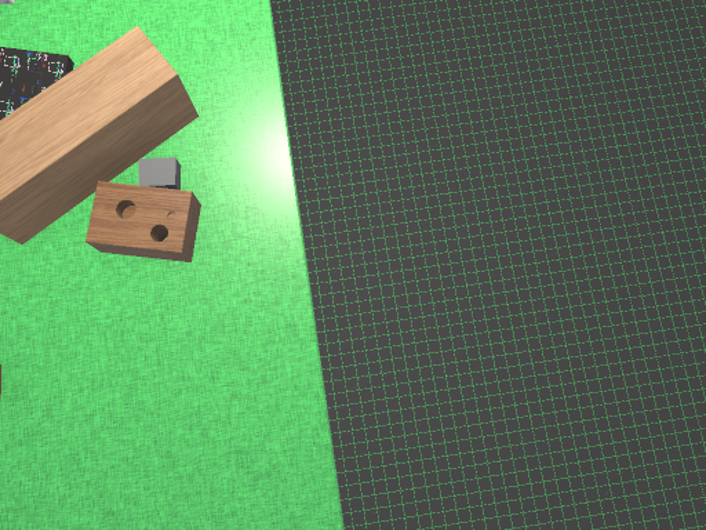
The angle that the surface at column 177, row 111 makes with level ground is 90°.
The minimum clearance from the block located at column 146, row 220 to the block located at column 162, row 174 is 0.2 in.
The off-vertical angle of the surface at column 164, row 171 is 90°.
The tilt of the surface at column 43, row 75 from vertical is 78°.
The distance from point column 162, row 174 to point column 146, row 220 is 2.6 in.
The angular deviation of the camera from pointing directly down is 12°.
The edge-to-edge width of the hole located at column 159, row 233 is 0.8 in.
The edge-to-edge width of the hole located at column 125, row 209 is 0.9 in.
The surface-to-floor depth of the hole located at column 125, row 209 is 0.8 in.
